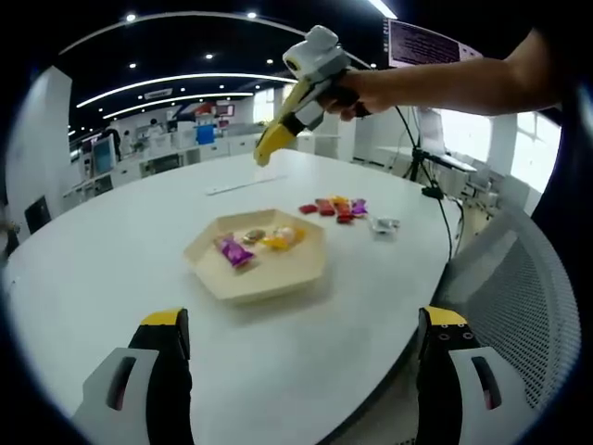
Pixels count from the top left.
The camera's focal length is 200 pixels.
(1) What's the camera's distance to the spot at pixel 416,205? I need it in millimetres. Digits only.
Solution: 524
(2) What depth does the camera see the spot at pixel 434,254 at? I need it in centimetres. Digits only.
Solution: 31.1
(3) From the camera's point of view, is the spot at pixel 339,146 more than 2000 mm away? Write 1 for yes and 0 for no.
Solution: 1
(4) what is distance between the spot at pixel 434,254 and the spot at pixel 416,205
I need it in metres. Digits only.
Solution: 0.262
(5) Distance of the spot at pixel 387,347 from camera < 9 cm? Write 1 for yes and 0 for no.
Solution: 0
